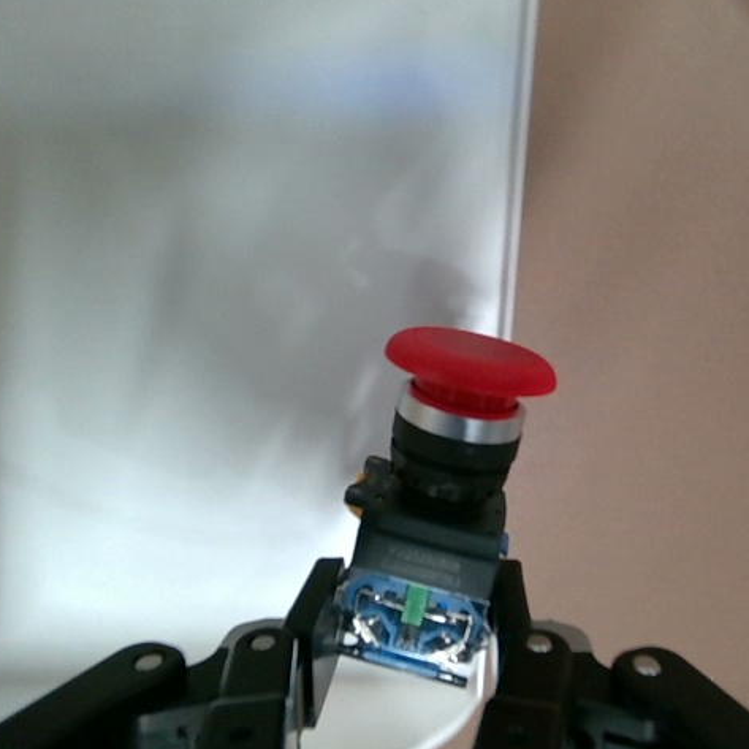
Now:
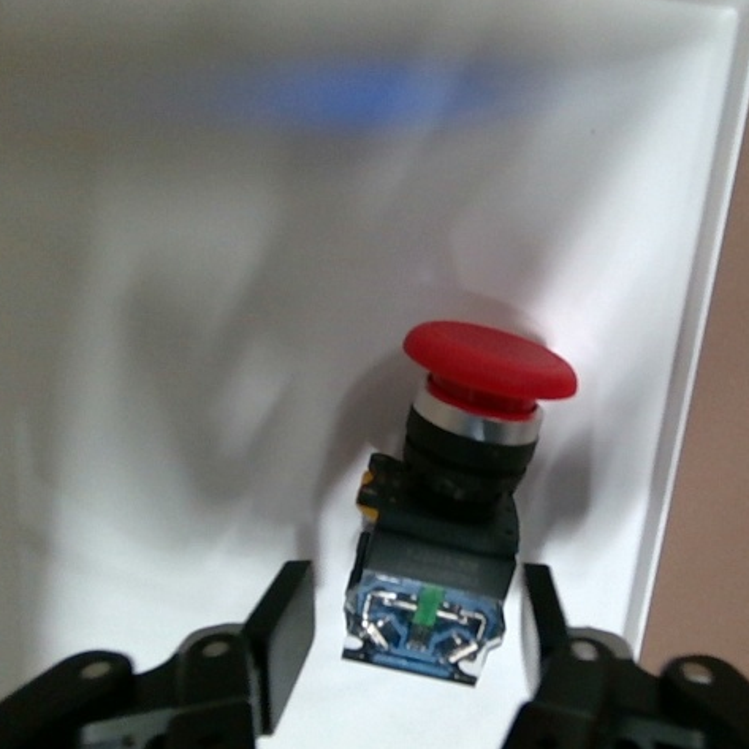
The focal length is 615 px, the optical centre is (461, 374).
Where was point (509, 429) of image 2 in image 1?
moved
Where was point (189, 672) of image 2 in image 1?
on the gripper
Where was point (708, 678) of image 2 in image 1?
on the gripper
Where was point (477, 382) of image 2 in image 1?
moved
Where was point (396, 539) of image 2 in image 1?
moved
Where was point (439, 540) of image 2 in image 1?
moved
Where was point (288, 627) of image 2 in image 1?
on the gripper
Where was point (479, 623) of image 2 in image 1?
moved
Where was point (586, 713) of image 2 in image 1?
on the gripper
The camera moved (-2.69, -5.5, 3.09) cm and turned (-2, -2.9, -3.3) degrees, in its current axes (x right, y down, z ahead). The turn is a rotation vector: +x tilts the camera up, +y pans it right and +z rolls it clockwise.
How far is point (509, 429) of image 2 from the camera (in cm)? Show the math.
In image 1: it moved, so can't triangulate
Depth by eye ≈ 15.6 cm
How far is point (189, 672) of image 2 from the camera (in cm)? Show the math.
In image 1: it moves with the camera, so can't triangulate
Depth by eye ≈ 10.9 cm
